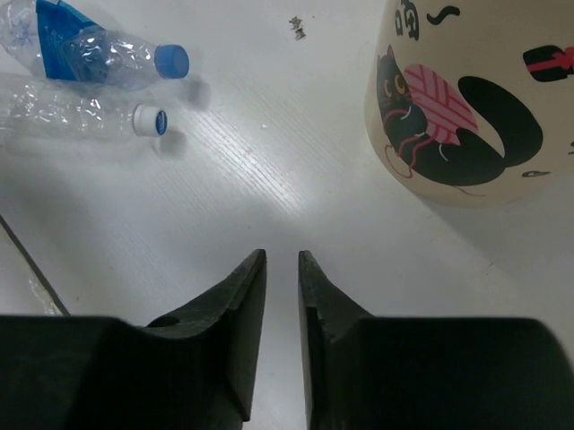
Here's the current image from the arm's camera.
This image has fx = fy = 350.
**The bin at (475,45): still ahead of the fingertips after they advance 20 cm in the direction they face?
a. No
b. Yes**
a

